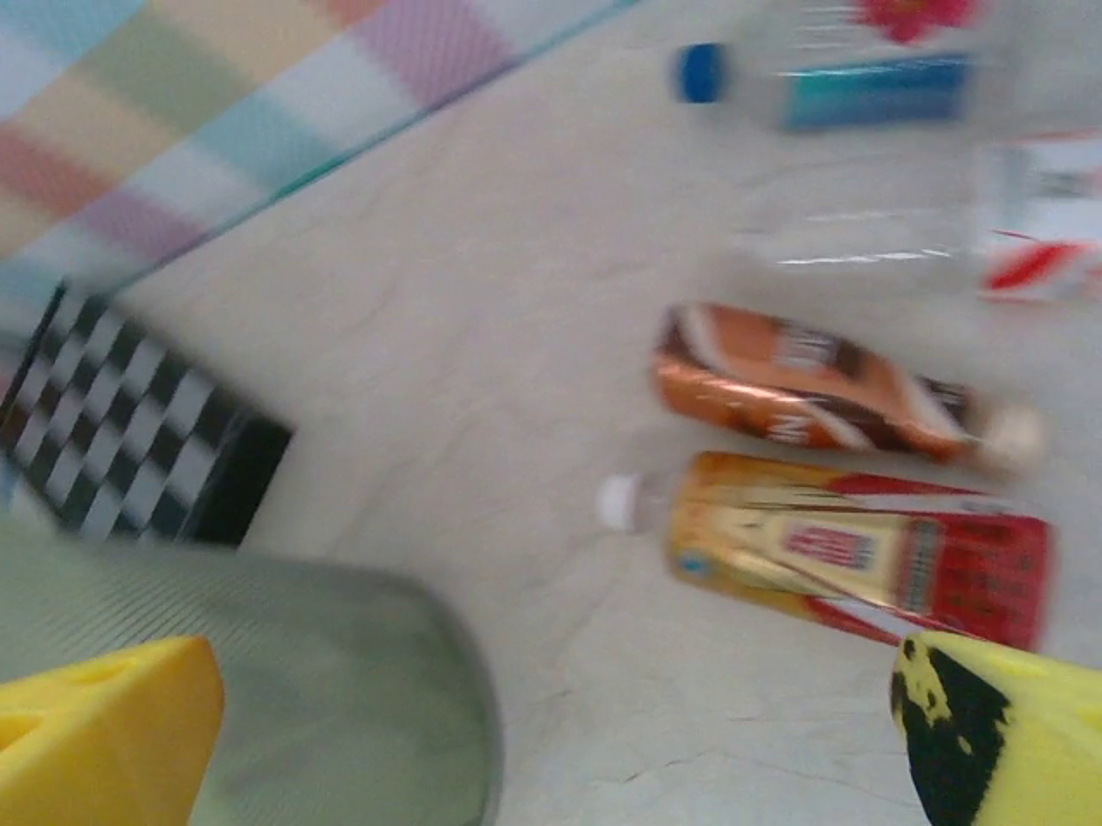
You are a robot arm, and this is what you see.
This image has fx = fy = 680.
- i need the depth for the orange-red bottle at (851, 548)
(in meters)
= 0.262
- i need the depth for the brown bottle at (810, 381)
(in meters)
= 0.293
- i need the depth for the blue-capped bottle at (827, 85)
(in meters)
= 0.328
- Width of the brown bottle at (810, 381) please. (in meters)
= 0.045
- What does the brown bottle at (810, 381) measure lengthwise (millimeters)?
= 162
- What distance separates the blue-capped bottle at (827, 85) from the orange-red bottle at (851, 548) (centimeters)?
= 22.4
